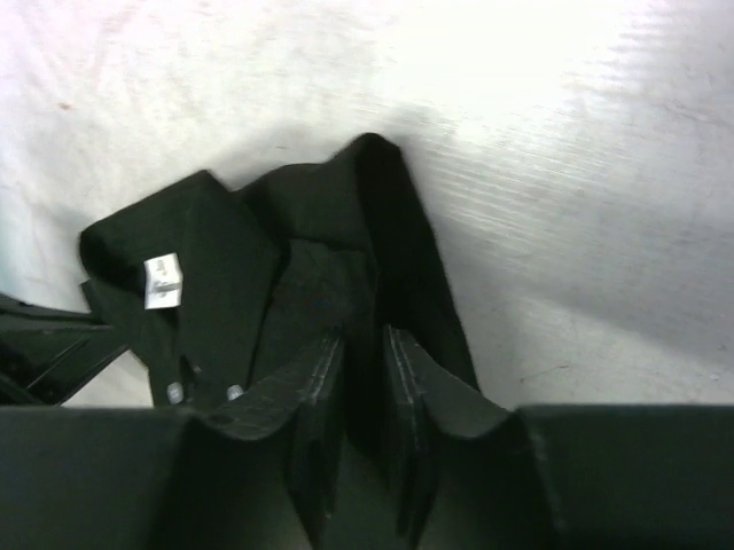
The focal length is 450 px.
the surface at <552, 57> vs the surface at <476, 385> farther:
The surface at <476, 385>
nearer to lens (the surface at <248, 312> / the surface at <373, 306>):
The surface at <373, 306>
measured depth of the surface at <537, 141>:
14.8 cm
the surface at <491, 138> distance from viewpoint:
15.5 cm
the surface at <112, 377> camera distance:
40.3 cm
